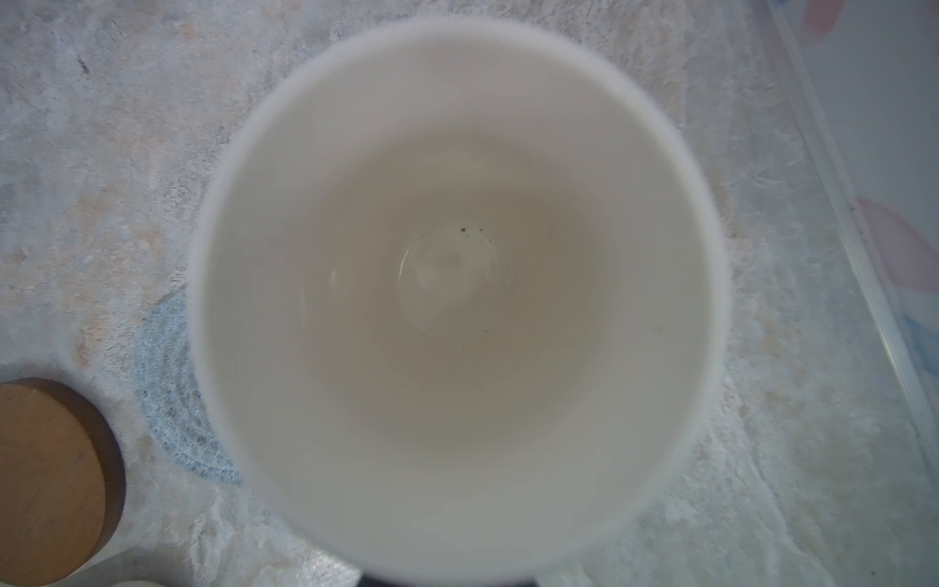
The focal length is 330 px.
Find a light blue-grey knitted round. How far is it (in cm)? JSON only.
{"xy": [164, 375], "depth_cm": 17.7}
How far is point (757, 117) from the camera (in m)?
0.15
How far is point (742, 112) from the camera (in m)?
0.15
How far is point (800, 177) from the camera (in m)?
0.15
